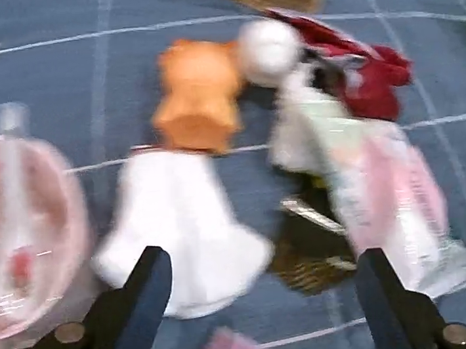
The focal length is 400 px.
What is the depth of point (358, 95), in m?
0.222
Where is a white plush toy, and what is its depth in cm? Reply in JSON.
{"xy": [268, 43], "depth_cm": 23.7}
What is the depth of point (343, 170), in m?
0.215
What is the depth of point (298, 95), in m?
0.230
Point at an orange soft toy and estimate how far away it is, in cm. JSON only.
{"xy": [202, 79], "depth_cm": 24.5}
